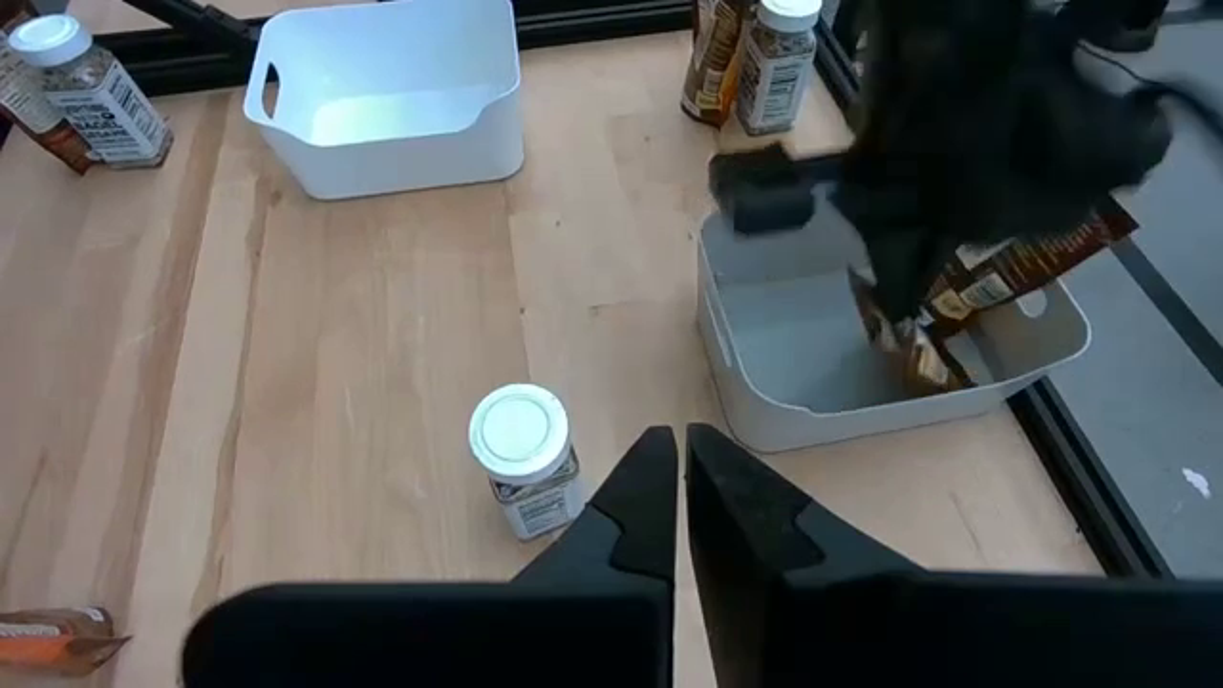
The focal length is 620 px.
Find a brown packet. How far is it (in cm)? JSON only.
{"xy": [711, 79], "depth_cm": 49.6}
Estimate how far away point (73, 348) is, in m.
0.420
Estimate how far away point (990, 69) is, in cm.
22.3
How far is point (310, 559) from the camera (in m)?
0.348
